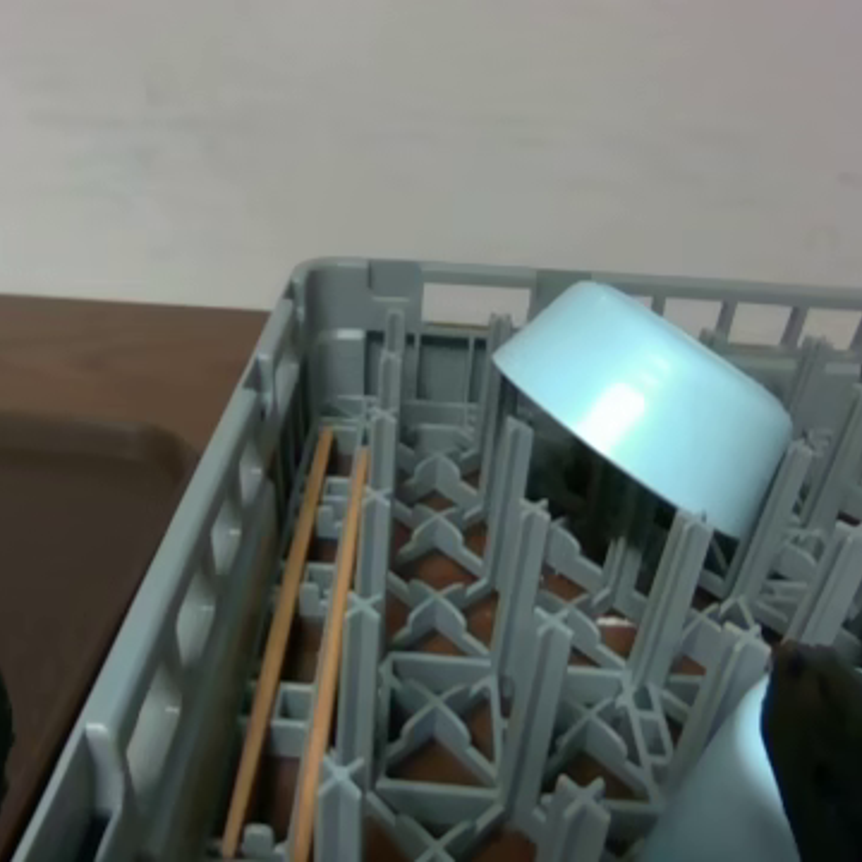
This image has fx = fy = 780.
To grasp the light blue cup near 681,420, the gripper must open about 0.05 meters.
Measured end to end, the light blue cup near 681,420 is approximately 0.10 meters.
